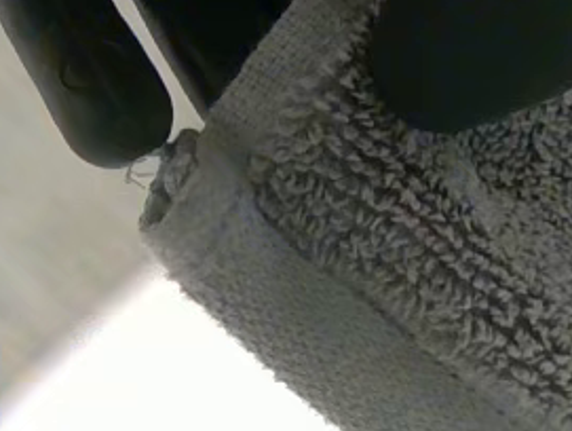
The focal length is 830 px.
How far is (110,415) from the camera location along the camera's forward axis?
0.612m

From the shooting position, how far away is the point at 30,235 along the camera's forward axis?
723mm

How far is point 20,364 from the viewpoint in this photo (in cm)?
75.4

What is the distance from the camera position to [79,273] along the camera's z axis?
0.746 m

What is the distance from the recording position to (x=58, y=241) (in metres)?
0.732

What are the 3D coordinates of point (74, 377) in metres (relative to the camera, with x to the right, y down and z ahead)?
(-0.170, 0.130, 0.697)

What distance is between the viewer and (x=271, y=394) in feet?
1.634

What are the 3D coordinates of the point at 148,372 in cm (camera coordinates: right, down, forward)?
(-9.8, 11.3, 61.9)

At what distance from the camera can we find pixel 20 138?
69.6 cm

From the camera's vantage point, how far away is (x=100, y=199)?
73.2 cm

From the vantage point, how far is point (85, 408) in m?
0.643

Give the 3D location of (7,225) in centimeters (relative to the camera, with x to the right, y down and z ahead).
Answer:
(-23.3, 0.7, 71.4)
